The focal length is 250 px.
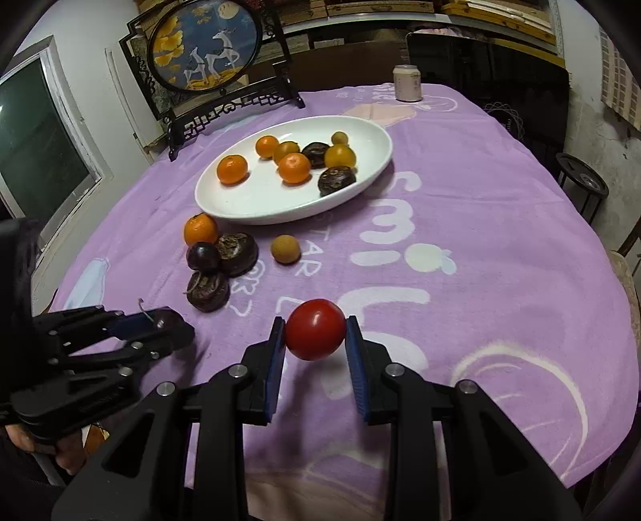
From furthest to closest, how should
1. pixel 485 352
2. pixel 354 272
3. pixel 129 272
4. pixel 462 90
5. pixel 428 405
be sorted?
1. pixel 462 90
2. pixel 129 272
3. pixel 354 272
4. pixel 485 352
5. pixel 428 405

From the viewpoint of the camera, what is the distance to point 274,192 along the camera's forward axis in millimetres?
280

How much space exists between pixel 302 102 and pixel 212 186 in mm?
398

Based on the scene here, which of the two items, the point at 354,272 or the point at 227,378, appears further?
the point at 354,272

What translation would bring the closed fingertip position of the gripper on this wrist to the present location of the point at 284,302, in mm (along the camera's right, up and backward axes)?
(-27, 5, -60)

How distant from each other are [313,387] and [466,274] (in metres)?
0.137

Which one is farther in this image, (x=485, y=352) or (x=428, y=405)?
(x=485, y=352)

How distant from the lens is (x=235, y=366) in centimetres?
7.9

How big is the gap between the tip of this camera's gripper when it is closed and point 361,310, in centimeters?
5.1

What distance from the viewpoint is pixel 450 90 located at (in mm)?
481

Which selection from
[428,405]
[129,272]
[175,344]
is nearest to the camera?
[428,405]

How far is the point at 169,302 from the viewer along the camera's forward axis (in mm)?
211

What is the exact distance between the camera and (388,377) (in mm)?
73

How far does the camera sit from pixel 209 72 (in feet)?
1.491

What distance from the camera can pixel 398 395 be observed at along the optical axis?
2.59 inches

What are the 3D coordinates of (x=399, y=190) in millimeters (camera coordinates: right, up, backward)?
(86, 75, -242)

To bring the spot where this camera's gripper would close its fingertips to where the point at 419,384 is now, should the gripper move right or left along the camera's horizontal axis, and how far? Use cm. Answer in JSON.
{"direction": "right", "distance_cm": 3.2}

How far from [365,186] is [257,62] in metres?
1.333

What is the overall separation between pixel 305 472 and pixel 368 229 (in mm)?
196

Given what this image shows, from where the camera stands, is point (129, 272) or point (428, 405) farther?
point (129, 272)

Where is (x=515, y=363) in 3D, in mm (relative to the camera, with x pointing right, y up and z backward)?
(126, -65, -109)

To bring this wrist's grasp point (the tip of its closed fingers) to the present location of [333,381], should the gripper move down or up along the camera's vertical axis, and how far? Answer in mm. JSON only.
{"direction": "down", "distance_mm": 38}

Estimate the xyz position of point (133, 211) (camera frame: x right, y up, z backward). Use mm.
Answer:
(-369, 100, -383)

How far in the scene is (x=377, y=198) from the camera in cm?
24.3

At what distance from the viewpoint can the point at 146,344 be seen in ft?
0.399

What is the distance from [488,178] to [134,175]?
65.86 inches

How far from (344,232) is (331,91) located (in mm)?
630
